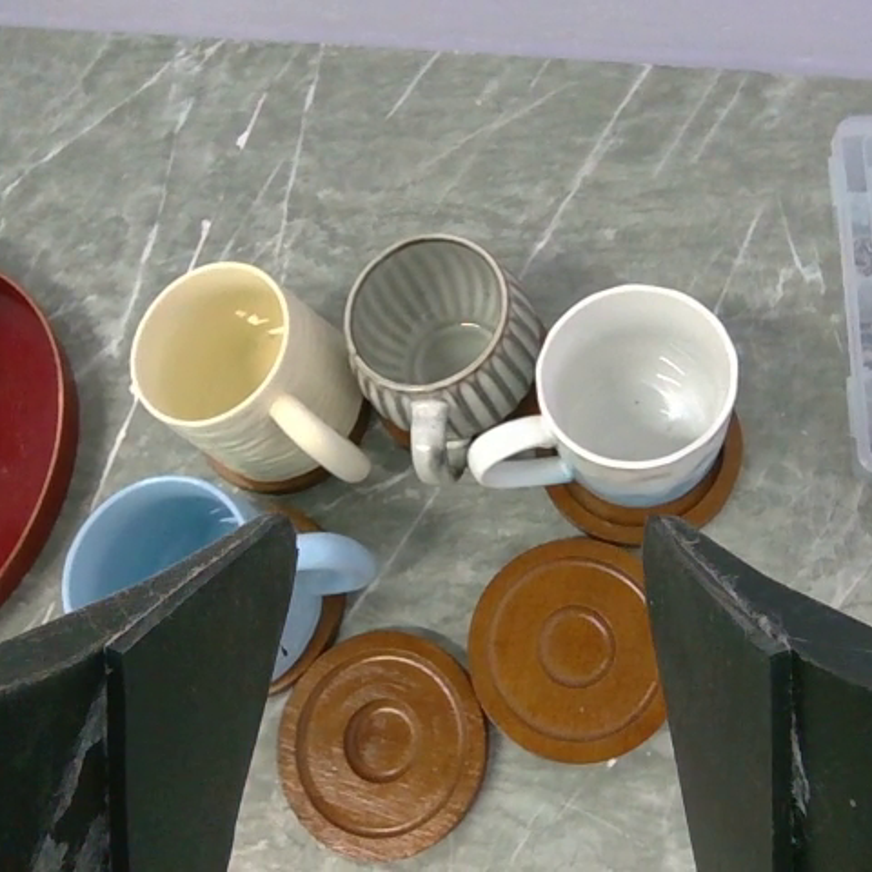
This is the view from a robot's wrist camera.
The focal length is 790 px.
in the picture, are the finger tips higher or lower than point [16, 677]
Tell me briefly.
In the picture, the finger tips appear higher than point [16, 677].
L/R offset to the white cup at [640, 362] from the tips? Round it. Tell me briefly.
0.08 meters right.
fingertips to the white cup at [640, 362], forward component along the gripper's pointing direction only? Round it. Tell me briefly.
Around 0.21 meters forward.
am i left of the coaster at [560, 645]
Yes.
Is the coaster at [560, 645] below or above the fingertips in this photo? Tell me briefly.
The coaster at [560, 645] appears below the fingertips in the photo.
